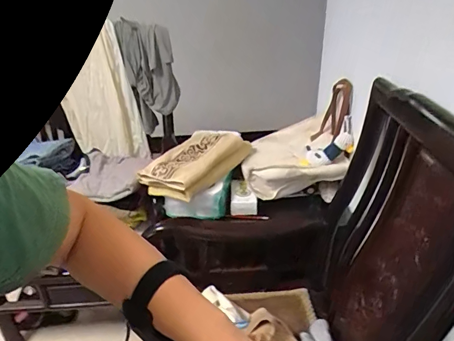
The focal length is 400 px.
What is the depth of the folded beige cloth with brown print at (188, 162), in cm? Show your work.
Edges: (149, 195), (238, 133)
True span ≈ 33.9 cm
Span in the image = √((238 - 149)² + (195 - 133)²) = 108 px
Depth = focal length · true span / span in the image = 400 · 33.9 / 108 = 125.6 cm
